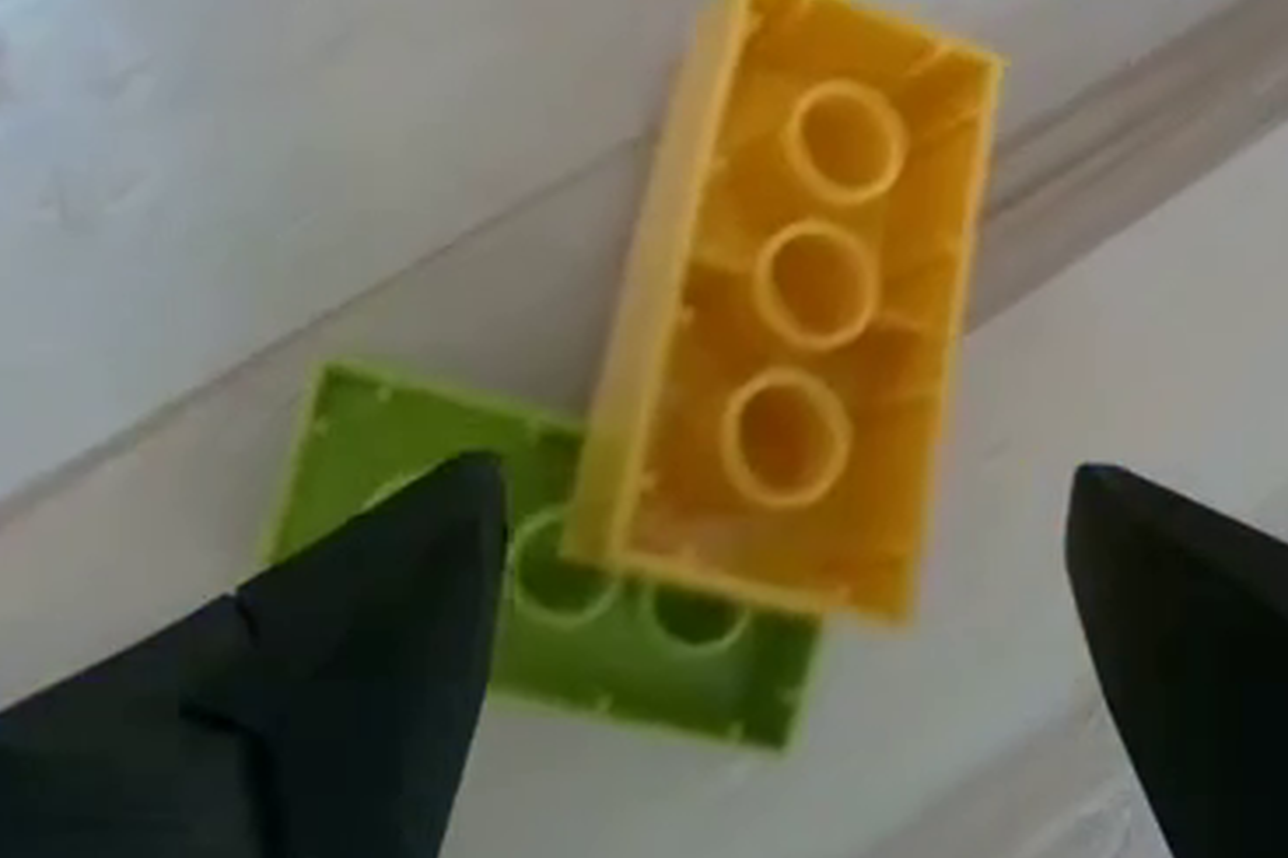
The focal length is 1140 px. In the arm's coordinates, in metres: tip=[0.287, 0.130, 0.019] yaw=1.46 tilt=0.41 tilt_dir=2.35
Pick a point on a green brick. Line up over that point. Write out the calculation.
Green brick: pixel (638, 653)
Spot straight below the gripper: (778, 493)
Offset right in the image ≈ -0.010 m
Offset up in the image ≈ -0.022 m
Image right, in the arm's axes = (cos(yaw), sin(yaw)) = (cos(1.46), sin(1.46)) = (0.111, 0.994)
Image up, in the arm's axes = (-sin(yaw), cos(yaw)) = (-0.994, 0.111)
Move = offset right × image right + offset up × image up = -0.010 × (0.111, 0.994) + (-0.022) × (-0.994, 0.111) = (0.021, -0.012) m
New position = tip + move = (0.287, 0.130) + (0.021, -0.012) = (0.308, 0.118) m
Distance to move = √(0.021² + (-0.012)²) = 0.024 m
Lined up before the move (within 0.02 m)? 0.024 ≥ 0.02, so no
